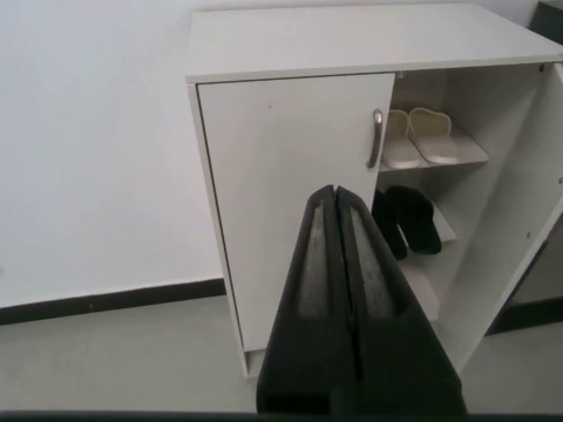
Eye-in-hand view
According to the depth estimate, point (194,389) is 0.96 m from the camera.
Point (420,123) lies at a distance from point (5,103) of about 0.78 m.
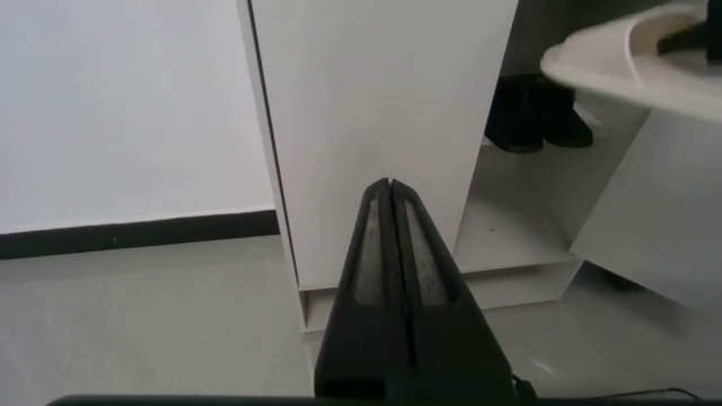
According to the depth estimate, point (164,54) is 0.58 m from the camera.
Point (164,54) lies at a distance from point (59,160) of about 0.30 m.
